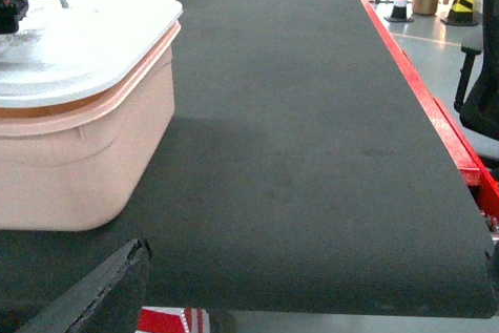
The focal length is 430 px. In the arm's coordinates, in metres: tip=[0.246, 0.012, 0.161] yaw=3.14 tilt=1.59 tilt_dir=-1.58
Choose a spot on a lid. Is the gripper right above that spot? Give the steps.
Lid: pixel (46, 68)
Going straight down, the gripper lands: below the image
Error right in the image ≈ -0.203 m
Error up in the image ≈ 0.266 m
Image right, in the arm's axes = (cos(yaw), sin(yaw)) = (cos(3.14), sin(3.14)) = (-1.000, 0.002)
Image up, in the arm's axes = (-sin(yaw), cos(yaw)) = (-0.002, -1.000)
Move = error right × image right + error up × image up = -0.203 × (-1.000, 0.002) + 0.266 × (-0.002, -1.000) = (0.202, -0.266) m
Target = tip + move = (0.246, 0.012) + (0.202, -0.266) = (0.448, -0.254) m
Distance to move = √(0.202² + (-0.266)²) = 0.334 m
Lined up (within 0.02 m)? 0.334 ≥ 0.02, so no
